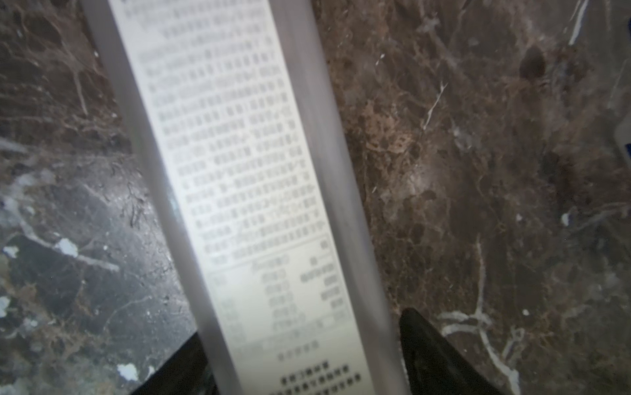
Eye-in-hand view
Q: Find the real distance, not the image one, between the spot at (x=477, y=102) and the spot at (x=375, y=247). Answer in a sentence.
A: They're about 4 inches apart.
Q: Tell me the distance from the camera to the spot at (x=375, y=247). Tell me briefly.
A: Around 5 inches.
Q: Give me the depth of the spot at (x=513, y=252). Tell me briefly.
A: Roughly 5 inches from the viewpoint.
Q: I'd like to know the distance between the spot at (x=146, y=369) and the spot at (x=513, y=252). Tell me briefly.
A: Looks like 8 inches.
Q: What's the distance between the spot at (x=403, y=39) and the spot at (x=553, y=46)? Tell me briefly.
A: ~3 inches
Q: Give me the depth of the spot at (x=403, y=39). Tell me briefly.
A: Close to 4 inches.
Q: Tell me how far into the scene the spot at (x=146, y=369) sits, measured from the camera. Tell me briefly.
A: Around 4 inches.
